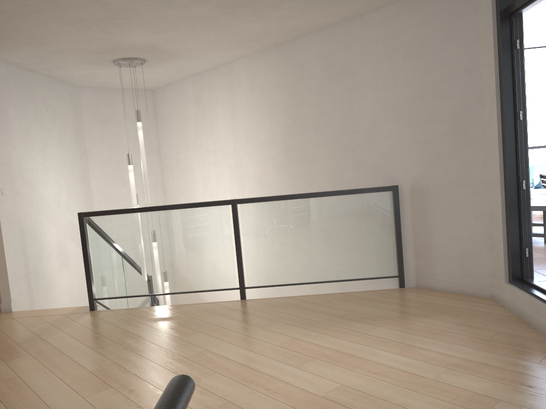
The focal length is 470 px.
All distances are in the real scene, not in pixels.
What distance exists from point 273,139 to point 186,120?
1.98 meters

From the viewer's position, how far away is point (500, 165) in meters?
3.71

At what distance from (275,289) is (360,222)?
78.9 inches

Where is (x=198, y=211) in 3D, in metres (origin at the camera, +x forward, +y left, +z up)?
(4.64, 0.74, -0.07)

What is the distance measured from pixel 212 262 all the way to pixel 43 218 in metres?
2.48

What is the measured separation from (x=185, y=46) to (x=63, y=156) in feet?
7.99

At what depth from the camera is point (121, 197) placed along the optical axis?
24.5ft

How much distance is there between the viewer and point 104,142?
7.29 m

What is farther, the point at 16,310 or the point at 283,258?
the point at 16,310

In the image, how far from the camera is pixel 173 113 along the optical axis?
7460mm

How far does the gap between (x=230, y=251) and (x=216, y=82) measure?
9.45ft

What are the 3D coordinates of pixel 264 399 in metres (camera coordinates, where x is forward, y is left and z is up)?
(2.66, 0.05, -1.10)

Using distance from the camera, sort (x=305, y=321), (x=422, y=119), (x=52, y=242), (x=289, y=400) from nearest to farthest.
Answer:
(x=289, y=400) → (x=305, y=321) → (x=422, y=119) → (x=52, y=242)

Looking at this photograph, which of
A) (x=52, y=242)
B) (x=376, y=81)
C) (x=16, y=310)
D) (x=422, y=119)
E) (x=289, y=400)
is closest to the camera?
(x=289, y=400)

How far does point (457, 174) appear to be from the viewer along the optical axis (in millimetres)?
4144

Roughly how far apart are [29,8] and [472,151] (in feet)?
12.5

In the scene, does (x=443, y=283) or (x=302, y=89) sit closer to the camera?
(x=443, y=283)

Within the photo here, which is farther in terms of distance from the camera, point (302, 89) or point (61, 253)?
point (61, 253)

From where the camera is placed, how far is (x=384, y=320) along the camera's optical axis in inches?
147

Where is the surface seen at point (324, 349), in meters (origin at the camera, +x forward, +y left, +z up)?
(3.29, -0.36, -1.01)

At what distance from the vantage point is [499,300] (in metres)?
3.88

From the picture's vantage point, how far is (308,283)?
15.3 ft

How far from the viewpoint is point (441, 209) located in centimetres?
430
